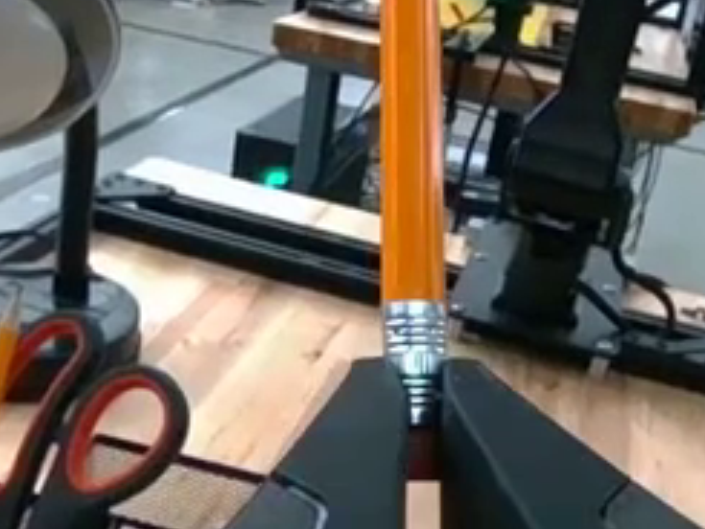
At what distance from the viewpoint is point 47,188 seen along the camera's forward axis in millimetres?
3111

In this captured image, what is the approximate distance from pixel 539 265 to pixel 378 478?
0.616 meters

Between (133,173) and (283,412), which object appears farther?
(133,173)

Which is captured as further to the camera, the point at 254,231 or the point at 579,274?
the point at 254,231

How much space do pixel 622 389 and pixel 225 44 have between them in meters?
4.522

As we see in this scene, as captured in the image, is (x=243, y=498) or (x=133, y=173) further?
(x=133, y=173)

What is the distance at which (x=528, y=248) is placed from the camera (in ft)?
2.223

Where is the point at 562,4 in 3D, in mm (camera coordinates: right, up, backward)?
(450, 559, -1987)

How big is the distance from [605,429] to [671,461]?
45mm

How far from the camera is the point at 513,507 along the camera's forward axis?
72 mm

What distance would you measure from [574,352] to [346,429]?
23.82 inches

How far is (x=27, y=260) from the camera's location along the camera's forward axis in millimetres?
640

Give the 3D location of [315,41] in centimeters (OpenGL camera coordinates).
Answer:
(-6.9, 41.2, -171.9)

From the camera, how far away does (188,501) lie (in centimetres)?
47.5

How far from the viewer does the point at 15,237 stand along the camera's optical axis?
658 millimetres

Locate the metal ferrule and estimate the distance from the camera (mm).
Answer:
(412, 334), 102 mm

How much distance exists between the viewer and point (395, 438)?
83 mm

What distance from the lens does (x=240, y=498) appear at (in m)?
0.485
